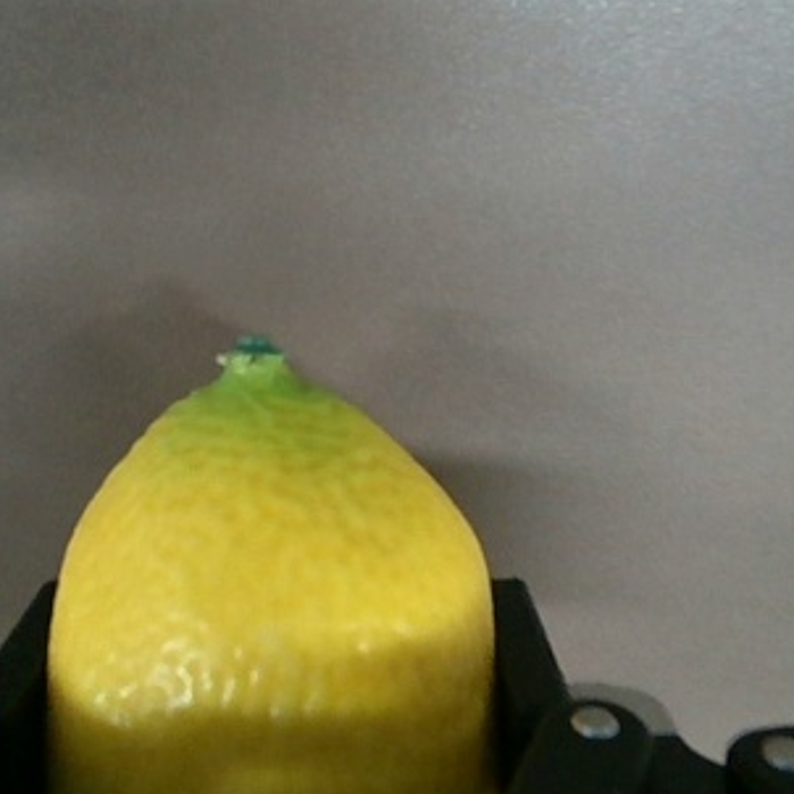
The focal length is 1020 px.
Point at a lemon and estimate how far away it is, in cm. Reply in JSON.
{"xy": [274, 624], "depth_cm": 11.6}
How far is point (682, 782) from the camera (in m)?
0.109
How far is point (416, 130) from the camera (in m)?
0.161
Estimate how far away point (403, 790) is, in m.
0.114
